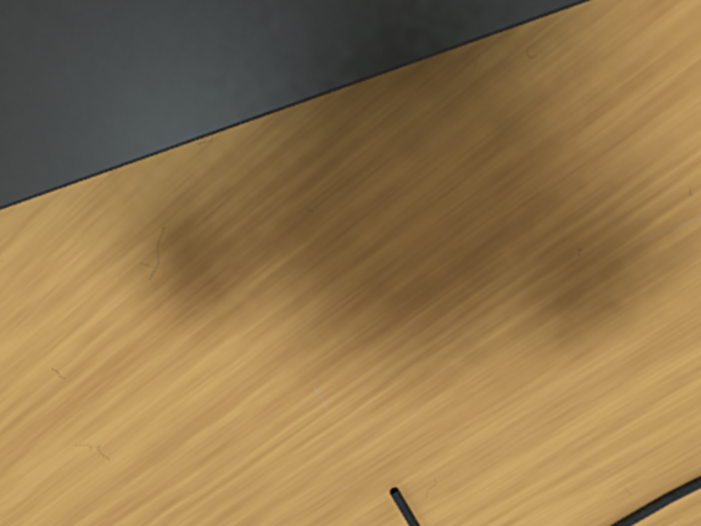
What's the distance from my viewpoint to the surface at (433,516)? Answer in a sentence. -> The camera sees the surface at (433,516) at a depth of 231 mm.
how far away is the surface at (569,183) from the camera in this shot
Answer in a sentence. -> The surface at (569,183) is at a depth of 193 mm.
Quick sanity check: the surface at (72,103) more than 400 mm out from the camera? (yes/no) -> no
Going by depth from the camera, is the surface at (15,338) the nearer one relative to the surface at (96,96)? (yes/no) -> no
Estimate how far from the lens the surface at (118,389) is. Answer in a sentence. -> The camera is separated from the surface at (118,389) by 217 mm.
Tell me the distance between the surface at (72,103) and the surface at (96,96). Answer in a sentence. -> distance from the surface at (72,103) to the surface at (96,96) is roughly 6 mm
what depth is the surface at (261,255) at
Answer in a sentence. -> The camera sees the surface at (261,255) at a depth of 201 mm.
